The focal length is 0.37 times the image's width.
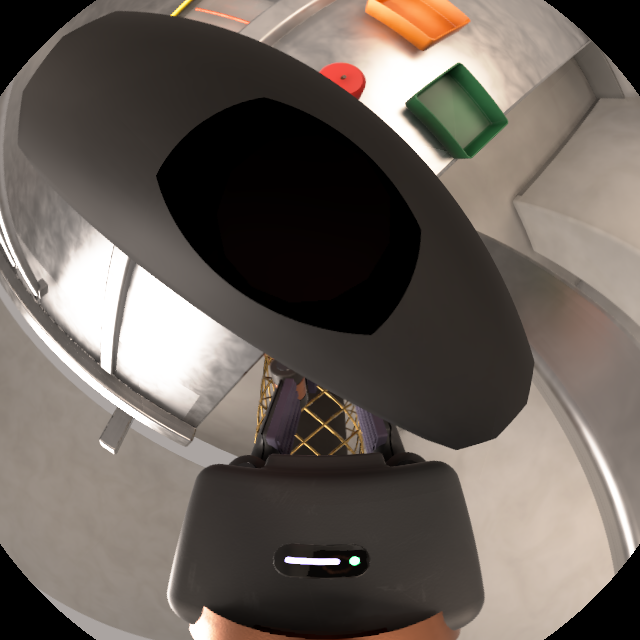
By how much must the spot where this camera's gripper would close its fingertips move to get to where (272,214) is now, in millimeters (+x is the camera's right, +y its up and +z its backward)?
(-11, 27, 105)

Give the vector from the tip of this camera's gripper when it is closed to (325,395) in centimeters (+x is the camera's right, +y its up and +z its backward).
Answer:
(2.2, -34.7, -94.6)

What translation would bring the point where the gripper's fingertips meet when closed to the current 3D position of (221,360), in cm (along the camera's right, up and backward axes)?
(-24.5, -8.7, -40.1)

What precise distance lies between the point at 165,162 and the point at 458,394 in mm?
69

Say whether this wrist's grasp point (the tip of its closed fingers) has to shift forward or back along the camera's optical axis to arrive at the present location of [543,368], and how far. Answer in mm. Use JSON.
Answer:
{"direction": "forward", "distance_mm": 61}

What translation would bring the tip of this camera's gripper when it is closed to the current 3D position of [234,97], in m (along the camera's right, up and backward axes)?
(-0.010, 0.029, 0.125)

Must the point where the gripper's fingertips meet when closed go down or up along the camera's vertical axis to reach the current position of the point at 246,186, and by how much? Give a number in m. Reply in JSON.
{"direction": "up", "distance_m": 0.031}

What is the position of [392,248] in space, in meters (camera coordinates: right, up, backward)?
(0.016, 0.016, -0.049)

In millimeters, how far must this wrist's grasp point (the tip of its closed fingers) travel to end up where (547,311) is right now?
326

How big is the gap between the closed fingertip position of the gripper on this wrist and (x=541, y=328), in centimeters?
30.9

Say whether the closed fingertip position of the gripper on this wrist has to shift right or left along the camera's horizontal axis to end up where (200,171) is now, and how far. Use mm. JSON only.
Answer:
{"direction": "left", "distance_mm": 30}

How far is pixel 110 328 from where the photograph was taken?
0.455m

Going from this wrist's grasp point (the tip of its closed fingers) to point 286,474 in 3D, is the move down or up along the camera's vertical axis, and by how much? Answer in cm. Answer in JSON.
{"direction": "down", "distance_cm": 2.6}

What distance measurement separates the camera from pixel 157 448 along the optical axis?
243.2 cm

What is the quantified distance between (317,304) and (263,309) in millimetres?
32

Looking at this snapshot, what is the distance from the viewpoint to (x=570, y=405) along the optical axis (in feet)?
0.466

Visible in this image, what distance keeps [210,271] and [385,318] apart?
0.160ft

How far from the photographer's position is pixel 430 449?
1.590 meters

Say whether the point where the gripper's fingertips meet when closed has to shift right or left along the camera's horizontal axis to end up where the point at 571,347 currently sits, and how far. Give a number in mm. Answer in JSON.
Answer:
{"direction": "right", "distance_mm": 305}

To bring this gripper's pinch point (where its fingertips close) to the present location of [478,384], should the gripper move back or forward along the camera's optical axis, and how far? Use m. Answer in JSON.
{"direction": "back", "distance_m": 0.111}
